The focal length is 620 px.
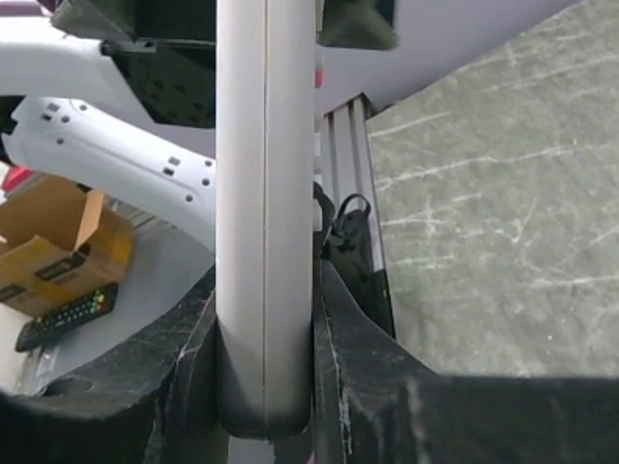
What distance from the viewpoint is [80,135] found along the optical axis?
1.528ft

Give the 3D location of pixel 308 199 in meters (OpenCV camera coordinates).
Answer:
(0.000, -0.006, 0.105)

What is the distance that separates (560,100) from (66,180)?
64.1 centimetres

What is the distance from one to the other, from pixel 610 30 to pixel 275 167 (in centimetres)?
58.5

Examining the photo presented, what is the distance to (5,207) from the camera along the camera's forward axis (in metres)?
0.884

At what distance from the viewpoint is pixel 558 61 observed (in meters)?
0.595

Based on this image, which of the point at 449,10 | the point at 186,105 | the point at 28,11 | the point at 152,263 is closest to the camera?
the point at 186,105

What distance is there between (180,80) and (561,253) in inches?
12.57

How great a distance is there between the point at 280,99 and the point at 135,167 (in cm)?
38.9

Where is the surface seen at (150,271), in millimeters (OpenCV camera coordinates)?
(-211, 51, 818)

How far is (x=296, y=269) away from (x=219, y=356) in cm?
2.4

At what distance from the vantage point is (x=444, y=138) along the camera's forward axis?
0.629 meters

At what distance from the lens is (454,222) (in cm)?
55.5

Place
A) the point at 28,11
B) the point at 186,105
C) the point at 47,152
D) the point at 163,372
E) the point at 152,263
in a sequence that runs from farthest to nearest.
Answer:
the point at 152,263, the point at 47,152, the point at 28,11, the point at 186,105, the point at 163,372

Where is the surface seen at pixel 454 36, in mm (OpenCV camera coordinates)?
(167, -226, 702)

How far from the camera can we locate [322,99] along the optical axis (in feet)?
2.528

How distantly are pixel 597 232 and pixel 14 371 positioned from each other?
790 mm

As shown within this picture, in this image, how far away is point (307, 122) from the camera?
10.3 centimetres

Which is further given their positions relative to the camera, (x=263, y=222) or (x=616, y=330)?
(x=616, y=330)

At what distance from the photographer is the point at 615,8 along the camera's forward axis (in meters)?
0.590

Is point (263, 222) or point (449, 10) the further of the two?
point (449, 10)

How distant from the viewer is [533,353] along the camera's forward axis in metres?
0.439
